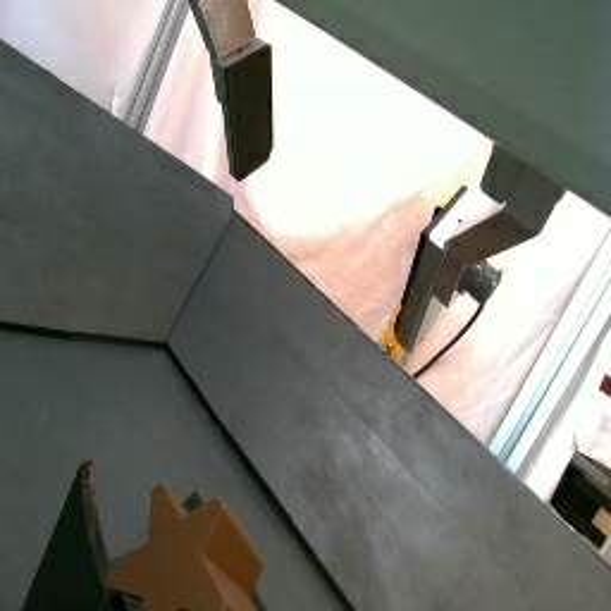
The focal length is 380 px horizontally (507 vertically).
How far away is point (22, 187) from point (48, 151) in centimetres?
4.2

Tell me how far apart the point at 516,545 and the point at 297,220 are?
456 millimetres

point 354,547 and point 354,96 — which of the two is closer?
point 354,547

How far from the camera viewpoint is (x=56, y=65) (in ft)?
2.704

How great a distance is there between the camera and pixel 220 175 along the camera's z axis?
79.0 centimetres

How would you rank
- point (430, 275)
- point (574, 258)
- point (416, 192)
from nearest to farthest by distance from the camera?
point (430, 275) → point (574, 258) → point (416, 192)

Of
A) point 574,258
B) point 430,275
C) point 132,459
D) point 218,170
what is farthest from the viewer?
point 218,170

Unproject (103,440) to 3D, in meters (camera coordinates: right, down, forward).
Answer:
(-0.164, 0.084, 0.312)

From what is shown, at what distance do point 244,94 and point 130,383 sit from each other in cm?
32.1

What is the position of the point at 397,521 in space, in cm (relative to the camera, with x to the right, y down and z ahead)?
(9.9, 16.0, 37.1)

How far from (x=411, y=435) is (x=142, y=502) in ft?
0.926

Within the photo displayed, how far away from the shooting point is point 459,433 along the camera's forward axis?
0.424 meters

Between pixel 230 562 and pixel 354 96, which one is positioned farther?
pixel 354 96

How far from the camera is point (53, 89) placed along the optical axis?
1.283 feet

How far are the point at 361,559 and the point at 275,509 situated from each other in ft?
0.305

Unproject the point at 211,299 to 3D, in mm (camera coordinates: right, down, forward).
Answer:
(-121, -9, 522)

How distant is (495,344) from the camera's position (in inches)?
20.00

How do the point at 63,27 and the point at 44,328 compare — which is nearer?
the point at 44,328

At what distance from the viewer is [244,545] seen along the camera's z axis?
20.5 cm

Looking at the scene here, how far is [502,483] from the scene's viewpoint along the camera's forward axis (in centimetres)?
39.4

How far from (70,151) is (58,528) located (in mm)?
323

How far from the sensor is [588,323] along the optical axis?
454 millimetres

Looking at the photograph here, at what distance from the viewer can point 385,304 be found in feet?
1.858
